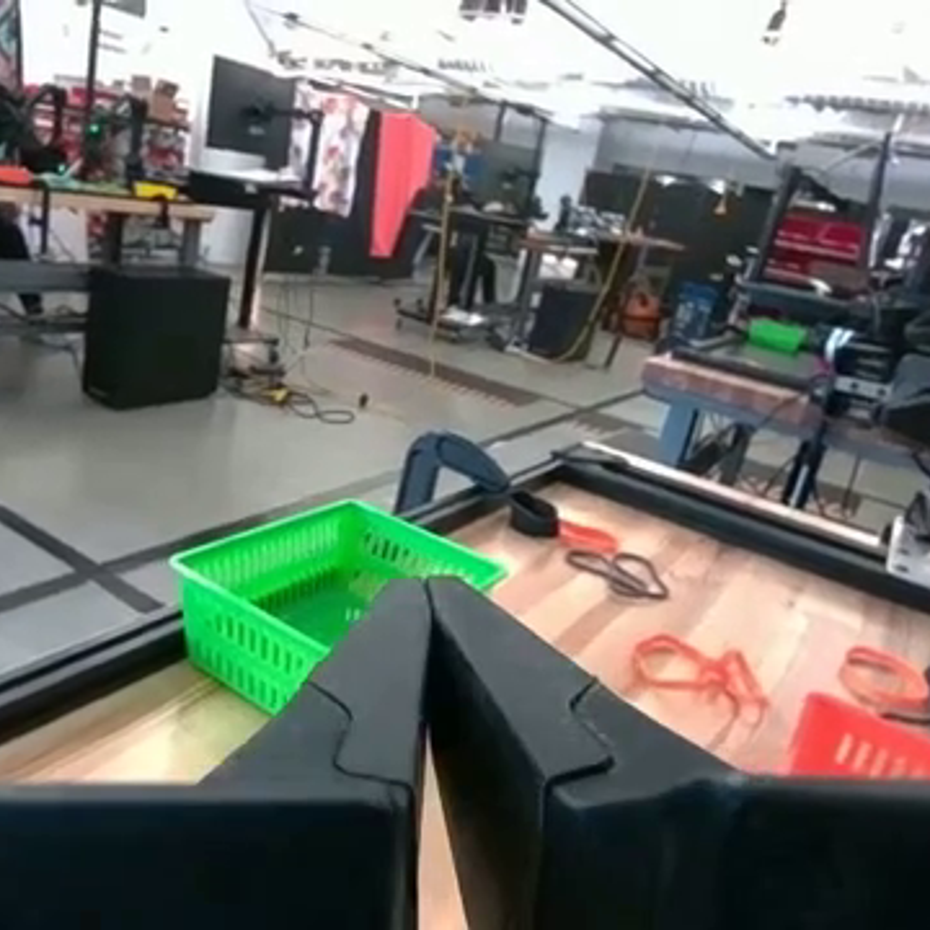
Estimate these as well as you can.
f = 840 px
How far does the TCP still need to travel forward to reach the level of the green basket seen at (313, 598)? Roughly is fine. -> Around 34 cm forward.
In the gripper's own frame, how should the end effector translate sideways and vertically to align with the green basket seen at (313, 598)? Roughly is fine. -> The alignment correction needed for the green basket seen at (313, 598) in the end effector's frame is 3 cm left and 18 cm down.
